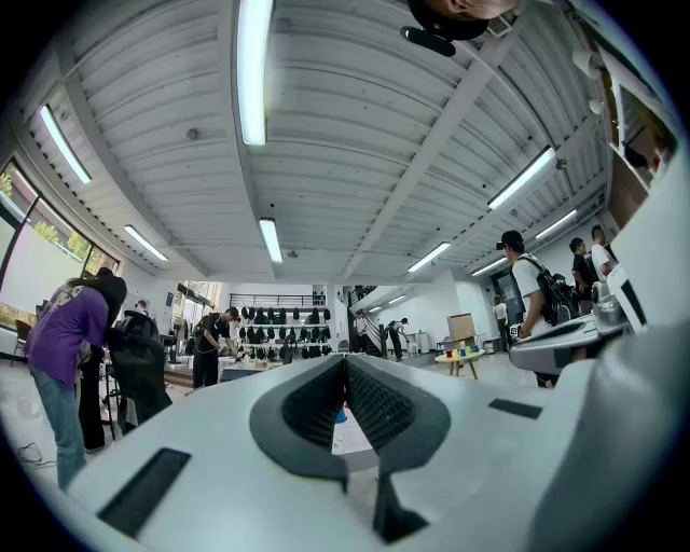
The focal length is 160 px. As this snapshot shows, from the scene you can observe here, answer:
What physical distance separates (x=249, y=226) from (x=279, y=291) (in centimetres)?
312.4

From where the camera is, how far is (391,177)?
6.061 feet

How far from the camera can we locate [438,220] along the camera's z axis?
2.639 m

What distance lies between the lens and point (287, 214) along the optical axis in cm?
233.1

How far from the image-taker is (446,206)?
2299 millimetres

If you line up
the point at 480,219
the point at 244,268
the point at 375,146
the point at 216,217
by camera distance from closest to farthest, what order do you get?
the point at 375,146 < the point at 216,217 < the point at 480,219 < the point at 244,268

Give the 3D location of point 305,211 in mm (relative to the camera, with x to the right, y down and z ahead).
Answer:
(-566, -975, 2332)

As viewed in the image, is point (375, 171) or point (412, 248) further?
point (412, 248)

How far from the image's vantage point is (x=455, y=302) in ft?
14.384

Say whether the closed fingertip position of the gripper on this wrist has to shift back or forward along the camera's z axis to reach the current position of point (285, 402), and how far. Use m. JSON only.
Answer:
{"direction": "back", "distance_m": 0.060}

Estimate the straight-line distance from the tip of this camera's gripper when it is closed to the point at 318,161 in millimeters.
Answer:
2028

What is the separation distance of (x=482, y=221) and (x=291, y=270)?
14.822 ft

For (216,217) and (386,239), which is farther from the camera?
(386,239)

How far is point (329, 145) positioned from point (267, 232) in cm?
137.4

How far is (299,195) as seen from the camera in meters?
2.034

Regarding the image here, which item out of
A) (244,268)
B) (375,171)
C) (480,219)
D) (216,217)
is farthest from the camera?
(244,268)

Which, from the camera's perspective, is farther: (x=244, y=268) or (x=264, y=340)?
(x=244, y=268)

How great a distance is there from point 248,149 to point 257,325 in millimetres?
3134

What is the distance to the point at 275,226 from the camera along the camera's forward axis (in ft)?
6.723

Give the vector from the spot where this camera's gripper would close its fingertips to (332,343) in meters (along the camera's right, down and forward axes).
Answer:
(-0.253, 1.495, 3.487)

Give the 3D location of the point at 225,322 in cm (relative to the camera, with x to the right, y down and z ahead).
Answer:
(-200.2, 79.6, 238.4)

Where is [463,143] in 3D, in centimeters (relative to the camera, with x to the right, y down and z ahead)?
(137.2, -152.1, 130.6)

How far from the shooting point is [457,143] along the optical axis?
4.335 feet

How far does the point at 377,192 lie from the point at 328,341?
10.245 feet

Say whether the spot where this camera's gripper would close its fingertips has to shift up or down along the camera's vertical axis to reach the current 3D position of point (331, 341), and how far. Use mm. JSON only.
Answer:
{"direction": "down", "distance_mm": 1447}

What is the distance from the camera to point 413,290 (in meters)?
5.414

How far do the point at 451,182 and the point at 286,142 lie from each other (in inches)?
84.57
